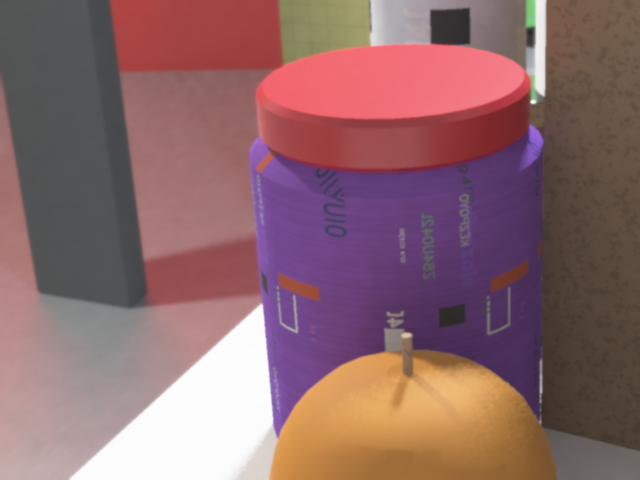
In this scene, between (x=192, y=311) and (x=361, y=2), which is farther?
(x=192, y=311)

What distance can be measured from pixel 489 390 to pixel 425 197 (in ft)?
0.18

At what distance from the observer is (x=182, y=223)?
263.1 cm

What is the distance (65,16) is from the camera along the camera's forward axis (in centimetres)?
207.3

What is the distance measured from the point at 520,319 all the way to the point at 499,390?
0.189 feet

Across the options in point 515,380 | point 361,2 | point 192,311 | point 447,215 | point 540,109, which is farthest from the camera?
point 192,311

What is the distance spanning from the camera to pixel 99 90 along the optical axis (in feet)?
6.90

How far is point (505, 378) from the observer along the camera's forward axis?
354 millimetres

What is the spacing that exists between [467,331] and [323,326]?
1.57 inches

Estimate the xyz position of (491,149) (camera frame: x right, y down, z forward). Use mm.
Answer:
(46, -24, 329)

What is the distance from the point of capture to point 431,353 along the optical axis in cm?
30.9

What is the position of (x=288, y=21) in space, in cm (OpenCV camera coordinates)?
(-5.4, -37.8, 213.9)

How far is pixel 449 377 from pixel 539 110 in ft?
0.70

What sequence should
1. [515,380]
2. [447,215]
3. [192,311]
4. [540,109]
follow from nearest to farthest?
[447,215]
[515,380]
[540,109]
[192,311]

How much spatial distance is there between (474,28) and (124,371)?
1629mm

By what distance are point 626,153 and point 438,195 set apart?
60 millimetres

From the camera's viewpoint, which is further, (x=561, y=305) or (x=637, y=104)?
(x=561, y=305)

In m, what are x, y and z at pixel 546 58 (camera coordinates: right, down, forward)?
(0.063, -0.051, 0.345)

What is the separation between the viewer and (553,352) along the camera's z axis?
381mm

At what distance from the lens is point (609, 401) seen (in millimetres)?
377

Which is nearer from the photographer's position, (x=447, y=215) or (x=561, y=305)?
(x=447, y=215)

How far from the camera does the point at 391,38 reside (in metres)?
0.51

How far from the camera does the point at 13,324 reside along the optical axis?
2238mm
